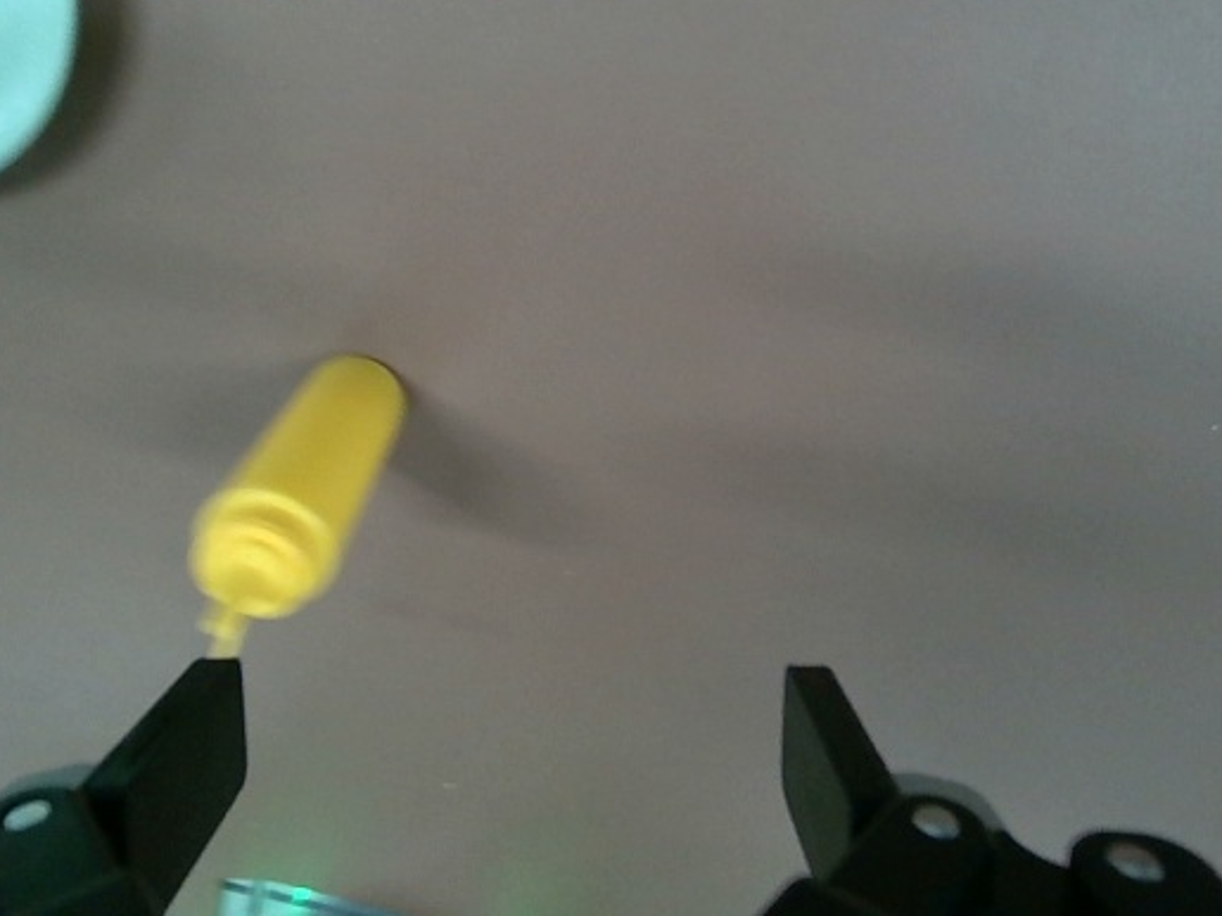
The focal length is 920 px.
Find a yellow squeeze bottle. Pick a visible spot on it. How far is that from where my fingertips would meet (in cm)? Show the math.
Where the fingertips would meet: at (522, 684), depth ≈ 16.4 cm
Yellow squeeze bottle: at (274, 530), depth ≈ 31.4 cm
Ahead = object depth − fingertip depth = 31.4 − 16.4 = 15.0 cm
Right of the fingertips ≈ -9.5 cm
Down from the fingertips ≈ 0.2 cm
Distance = √(ahead² + right² + down²) = √(15.0² + (-9.5)² + 0.2²) = 17.8 cm
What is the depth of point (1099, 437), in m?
0.425
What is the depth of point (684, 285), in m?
0.416
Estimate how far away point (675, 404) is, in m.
0.437
